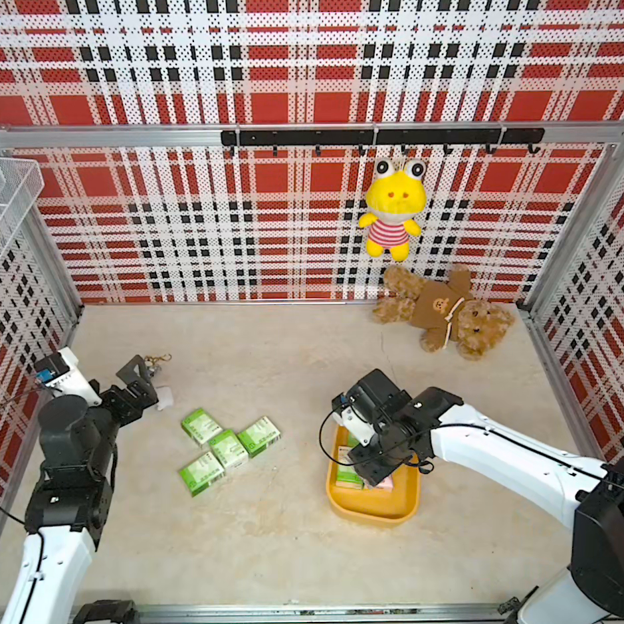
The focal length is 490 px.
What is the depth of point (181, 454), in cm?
97.6
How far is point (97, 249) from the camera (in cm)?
115.8
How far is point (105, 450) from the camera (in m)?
0.640
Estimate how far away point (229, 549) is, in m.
0.861
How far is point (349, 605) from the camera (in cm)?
81.3
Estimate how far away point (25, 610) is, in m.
0.461
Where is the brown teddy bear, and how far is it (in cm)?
(447, 313), 111.4 cm
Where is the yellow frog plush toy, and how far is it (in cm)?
(390, 224), 99.9 cm
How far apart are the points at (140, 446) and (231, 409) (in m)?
0.202
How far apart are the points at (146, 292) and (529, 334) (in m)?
0.973
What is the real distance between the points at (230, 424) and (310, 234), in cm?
47.7
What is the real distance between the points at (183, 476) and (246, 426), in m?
0.158
